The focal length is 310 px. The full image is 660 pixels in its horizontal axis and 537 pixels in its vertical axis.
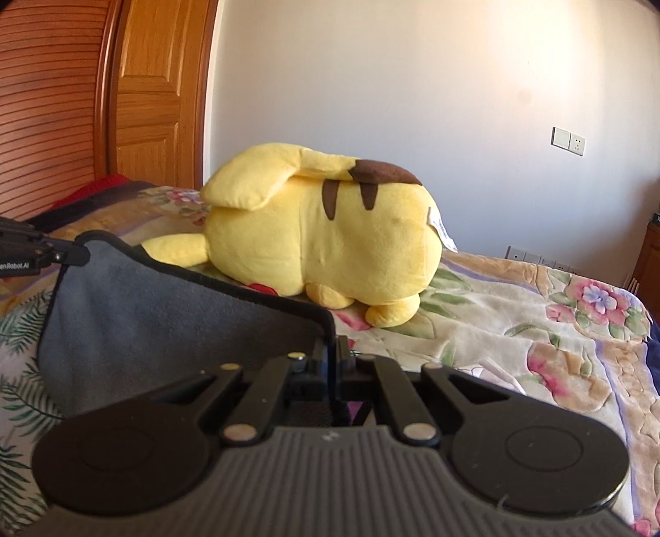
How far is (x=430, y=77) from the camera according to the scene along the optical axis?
1091 millimetres

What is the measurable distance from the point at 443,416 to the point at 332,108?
149.1cm

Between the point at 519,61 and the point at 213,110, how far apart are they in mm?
1648

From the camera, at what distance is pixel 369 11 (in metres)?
1.04

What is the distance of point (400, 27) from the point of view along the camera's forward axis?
103.0 centimetres

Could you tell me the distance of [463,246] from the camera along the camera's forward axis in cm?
133.5

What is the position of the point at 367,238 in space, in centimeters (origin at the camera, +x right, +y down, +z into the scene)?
(4.5, -4.2, 39.2)

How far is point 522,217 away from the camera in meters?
1.17

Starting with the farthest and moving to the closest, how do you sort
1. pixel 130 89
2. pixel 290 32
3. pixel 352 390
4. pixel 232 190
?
pixel 290 32, pixel 130 89, pixel 232 190, pixel 352 390

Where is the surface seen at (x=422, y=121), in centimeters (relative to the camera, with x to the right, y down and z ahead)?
(39.5, -65.9, 119.0)

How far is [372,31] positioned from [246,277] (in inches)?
52.04

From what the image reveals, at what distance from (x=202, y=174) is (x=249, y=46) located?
0.82m

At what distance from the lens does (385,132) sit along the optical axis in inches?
50.24

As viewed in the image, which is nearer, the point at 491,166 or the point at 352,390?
the point at 352,390

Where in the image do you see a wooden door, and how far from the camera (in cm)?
(152, 83), 111.5 cm

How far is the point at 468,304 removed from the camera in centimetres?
47.7

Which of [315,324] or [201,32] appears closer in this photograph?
[315,324]

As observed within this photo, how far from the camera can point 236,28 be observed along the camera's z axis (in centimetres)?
127.4
